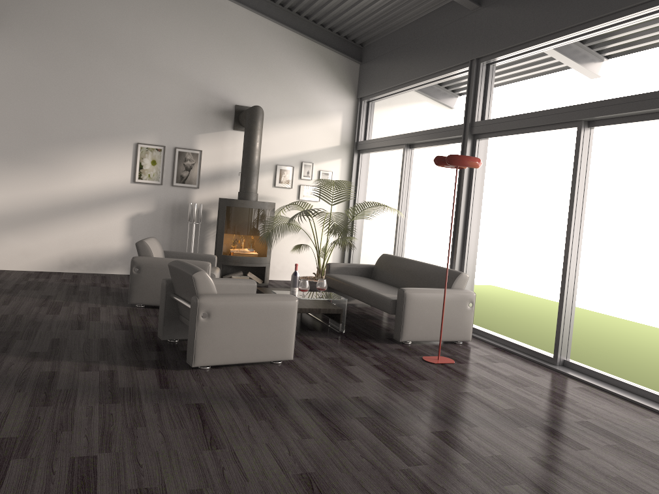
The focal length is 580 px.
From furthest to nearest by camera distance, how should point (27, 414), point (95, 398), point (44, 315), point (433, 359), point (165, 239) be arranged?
1. point (165, 239)
2. point (44, 315)
3. point (433, 359)
4. point (95, 398)
5. point (27, 414)

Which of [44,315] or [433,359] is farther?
[44,315]

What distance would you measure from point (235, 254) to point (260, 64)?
118 inches

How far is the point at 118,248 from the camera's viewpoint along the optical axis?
8381mm

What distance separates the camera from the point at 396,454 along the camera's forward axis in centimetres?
308

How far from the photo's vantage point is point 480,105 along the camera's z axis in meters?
6.49

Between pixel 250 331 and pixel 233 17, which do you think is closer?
pixel 250 331

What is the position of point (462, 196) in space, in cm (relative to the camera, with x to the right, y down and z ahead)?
(151, -57, 658)

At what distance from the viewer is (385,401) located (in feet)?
12.8

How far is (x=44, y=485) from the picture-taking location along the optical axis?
2.45m

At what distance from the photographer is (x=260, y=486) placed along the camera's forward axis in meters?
2.61

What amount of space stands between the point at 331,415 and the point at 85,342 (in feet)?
7.49

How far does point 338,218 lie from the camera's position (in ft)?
31.5

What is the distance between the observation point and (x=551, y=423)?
3.78 metres

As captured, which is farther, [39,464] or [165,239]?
[165,239]

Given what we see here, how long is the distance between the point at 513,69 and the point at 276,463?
7.28 metres

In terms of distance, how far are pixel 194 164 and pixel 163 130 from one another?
2.13 feet

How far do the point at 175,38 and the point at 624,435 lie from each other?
754cm

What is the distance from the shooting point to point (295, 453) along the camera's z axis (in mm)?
2984

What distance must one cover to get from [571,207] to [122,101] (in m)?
6.20

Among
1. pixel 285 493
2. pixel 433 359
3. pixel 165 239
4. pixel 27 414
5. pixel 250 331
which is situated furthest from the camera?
pixel 165 239

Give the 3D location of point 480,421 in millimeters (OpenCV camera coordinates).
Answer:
(954, 1099, 3697)

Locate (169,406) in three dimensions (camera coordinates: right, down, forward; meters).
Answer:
(-0.94, 0.94, 3.46)
